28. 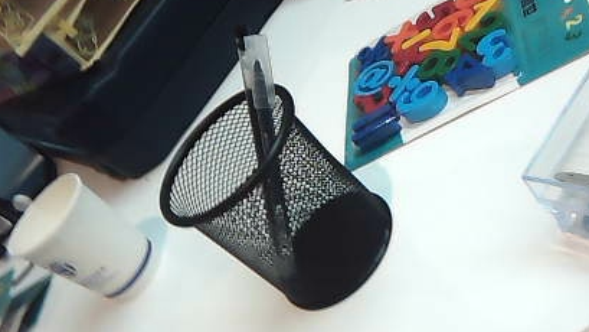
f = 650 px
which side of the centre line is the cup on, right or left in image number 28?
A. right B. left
B
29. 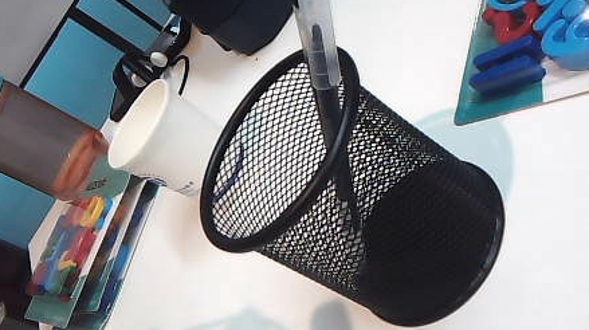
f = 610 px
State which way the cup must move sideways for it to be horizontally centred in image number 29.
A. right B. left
A
